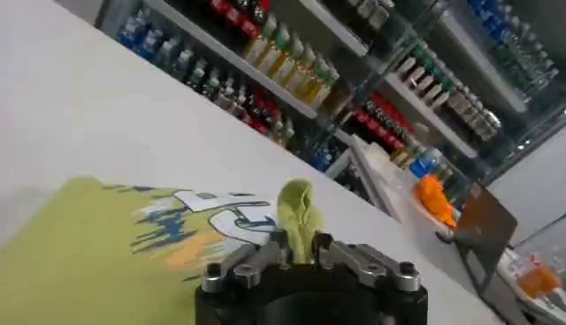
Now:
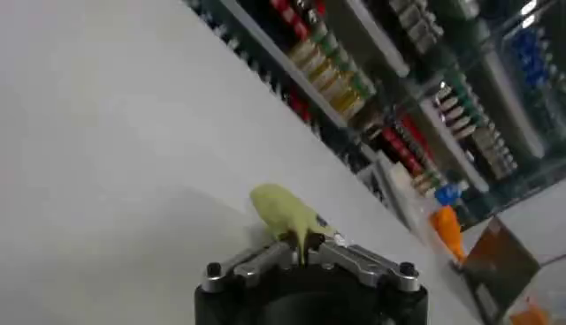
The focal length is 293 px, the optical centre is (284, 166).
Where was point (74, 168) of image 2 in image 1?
out of view
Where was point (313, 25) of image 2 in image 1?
[261, 21]
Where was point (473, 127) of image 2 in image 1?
[447, 93]
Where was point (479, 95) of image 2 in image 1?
[446, 61]
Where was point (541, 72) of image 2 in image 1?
[504, 25]
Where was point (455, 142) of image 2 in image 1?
[432, 111]
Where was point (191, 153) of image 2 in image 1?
[41, 167]
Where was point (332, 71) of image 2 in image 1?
[289, 63]
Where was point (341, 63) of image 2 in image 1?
[298, 54]
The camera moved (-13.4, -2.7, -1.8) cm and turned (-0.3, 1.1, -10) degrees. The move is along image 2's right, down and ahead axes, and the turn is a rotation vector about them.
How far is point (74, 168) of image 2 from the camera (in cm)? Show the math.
Match in image 1: out of view, so can't triangulate
Estimated depth: about 17.9 cm
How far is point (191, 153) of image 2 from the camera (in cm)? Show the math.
Match in image 1: (41, 167)
Lens distortion: small
Corrected for the turn = (41, 167) rotated by (0.3, -1.1, 10) degrees = (35, 122)
Parallax in x = 35 - 191 = -156 px
Pixels from centre = 35 - 284 = -249 px
Depth = (focal length * move right - pixels from centre * move ahead) / parallax = (293 * (-13.4) - (-249) * (-1.8)) / (-156) = (-3926.2 - 448.2) / (-156) = -4374.4 / (-156) = 28.0 cm
